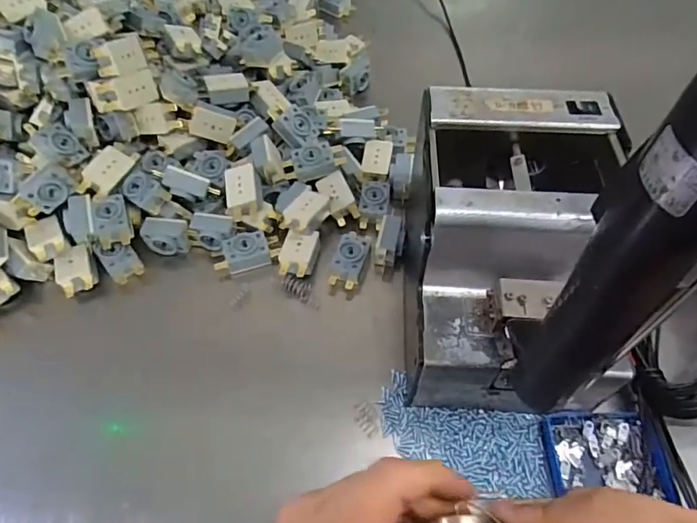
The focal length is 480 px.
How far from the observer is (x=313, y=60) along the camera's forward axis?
0.54 meters

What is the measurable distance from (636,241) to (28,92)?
0.50 metres

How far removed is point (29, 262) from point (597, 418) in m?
0.45

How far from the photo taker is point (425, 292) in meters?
0.30

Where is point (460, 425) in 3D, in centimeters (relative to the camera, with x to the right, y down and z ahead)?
(7.7, 11.3, 32.8)

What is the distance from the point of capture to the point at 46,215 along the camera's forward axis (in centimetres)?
41.3

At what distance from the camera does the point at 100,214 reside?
15.59 inches

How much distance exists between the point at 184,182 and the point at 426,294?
23.8cm

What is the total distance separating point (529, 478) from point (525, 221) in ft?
0.57

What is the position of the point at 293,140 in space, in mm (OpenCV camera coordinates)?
(-52, -114, 446)

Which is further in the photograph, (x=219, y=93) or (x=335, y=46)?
(x=335, y=46)

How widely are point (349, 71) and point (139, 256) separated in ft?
1.00

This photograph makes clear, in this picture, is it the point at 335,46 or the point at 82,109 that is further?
the point at 335,46

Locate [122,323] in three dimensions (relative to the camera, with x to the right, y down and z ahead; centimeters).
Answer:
(-18.8, 5.1, 39.5)

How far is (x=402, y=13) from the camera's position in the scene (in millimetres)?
636

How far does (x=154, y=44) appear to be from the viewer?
1.566ft

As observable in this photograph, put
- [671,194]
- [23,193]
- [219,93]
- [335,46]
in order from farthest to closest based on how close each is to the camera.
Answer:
[335,46], [219,93], [23,193], [671,194]

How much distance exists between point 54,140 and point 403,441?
1.230ft

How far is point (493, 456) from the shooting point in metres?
0.32

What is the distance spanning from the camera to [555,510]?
0.613 feet

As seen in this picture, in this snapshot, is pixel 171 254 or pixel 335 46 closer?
pixel 171 254

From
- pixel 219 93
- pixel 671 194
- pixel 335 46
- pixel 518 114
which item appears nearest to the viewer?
pixel 671 194

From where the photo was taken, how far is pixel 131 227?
1.338 feet
